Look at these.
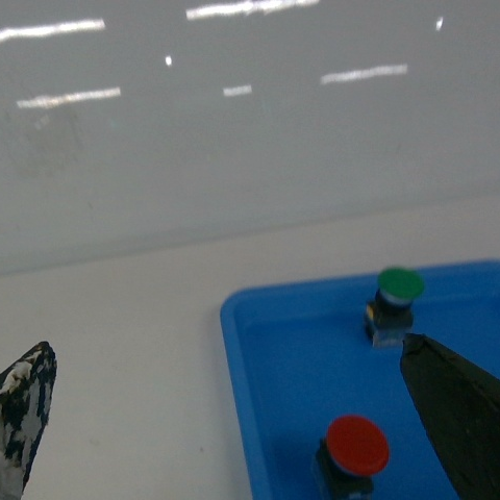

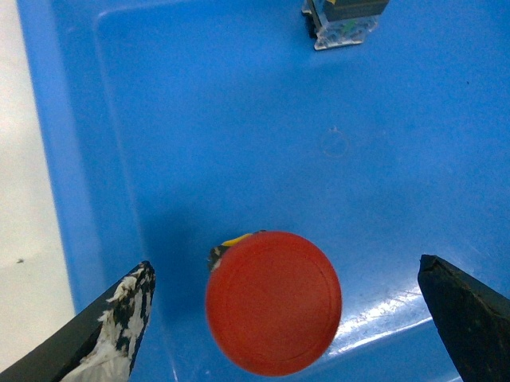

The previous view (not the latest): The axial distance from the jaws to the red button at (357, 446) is 3.5 in.
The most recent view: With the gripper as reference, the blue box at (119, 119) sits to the left.
